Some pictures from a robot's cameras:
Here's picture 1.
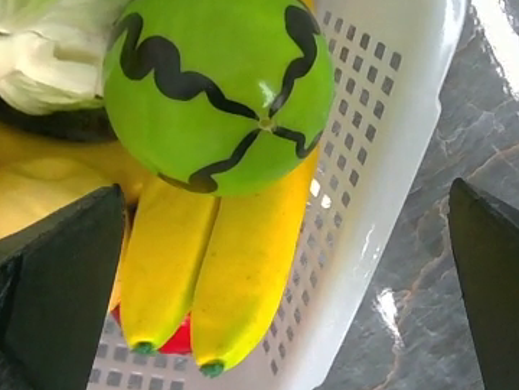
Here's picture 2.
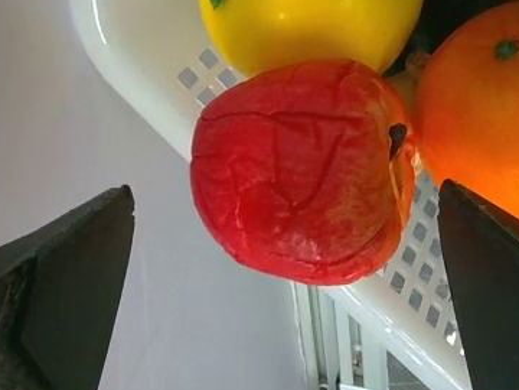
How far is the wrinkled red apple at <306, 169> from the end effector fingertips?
0.5 in.
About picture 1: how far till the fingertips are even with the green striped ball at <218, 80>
1.6 in.
